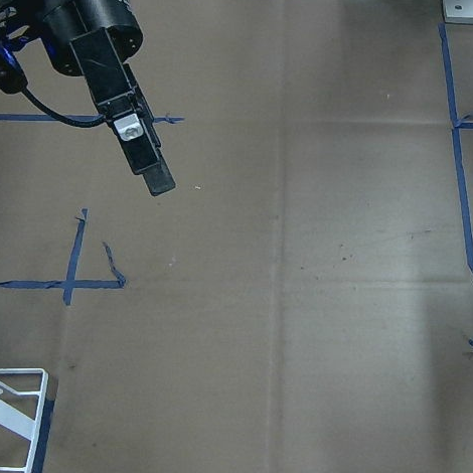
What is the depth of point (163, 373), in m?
0.796
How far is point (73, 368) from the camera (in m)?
0.795
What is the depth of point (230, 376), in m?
0.797
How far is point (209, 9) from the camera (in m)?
1.069
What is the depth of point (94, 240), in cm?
86.8
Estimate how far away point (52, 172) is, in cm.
91.3
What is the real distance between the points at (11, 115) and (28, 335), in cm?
31.8
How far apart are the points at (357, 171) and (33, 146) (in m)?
0.434
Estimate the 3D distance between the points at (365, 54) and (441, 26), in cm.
13.2
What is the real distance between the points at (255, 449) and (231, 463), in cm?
2.8
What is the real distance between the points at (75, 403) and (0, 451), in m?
0.086
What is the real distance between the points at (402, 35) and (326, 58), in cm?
12.3
